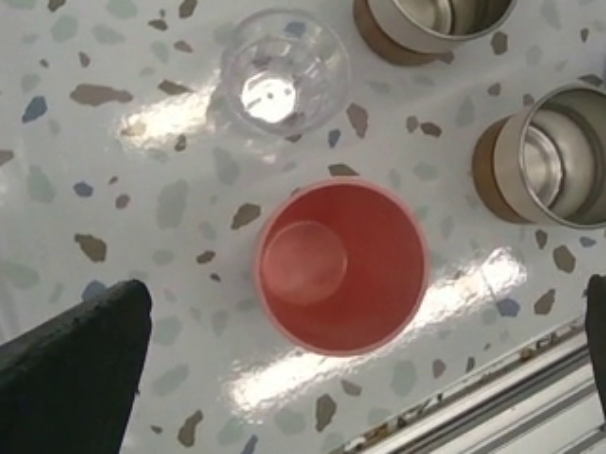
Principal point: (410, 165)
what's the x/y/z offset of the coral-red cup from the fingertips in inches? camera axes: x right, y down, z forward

(-1.2, 1.3, 10.9)

